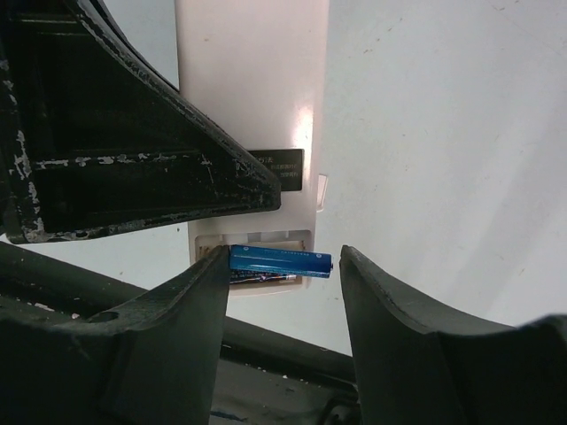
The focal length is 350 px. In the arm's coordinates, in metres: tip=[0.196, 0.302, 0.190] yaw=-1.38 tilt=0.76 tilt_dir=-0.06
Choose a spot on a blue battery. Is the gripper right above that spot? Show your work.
Blue battery: at (281, 260)
Going straight down, the gripper lands at: (284, 253)
Offset right in the picture ≈ -0.002 m
Offset up in the picture ≈ -0.002 m
Picture right, in the arm's axes = (cos(yaw), sin(yaw)) = (cos(-1.38), sin(-1.38)) = (0.190, -0.982)
Picture up, in the arm's axes = (-sin(yaw), cos(yaw)) = (0.982, 0.190)
Move = offset right × picture right + offset up × picture up = -0.002 × (0.190, -0.982) + (-0.002) × (0.982, 0.190) = (-0.002, 0.002) m
Target = tip + move = (0.196, 0.302) + (-0.002, 0.002) = (0.194, 0.304) m
Distance to move = √((-0.002)² + 0.002²) = 0.003 m
Lined up (within 0.02 m)? 0.003 < 0.02, so yes
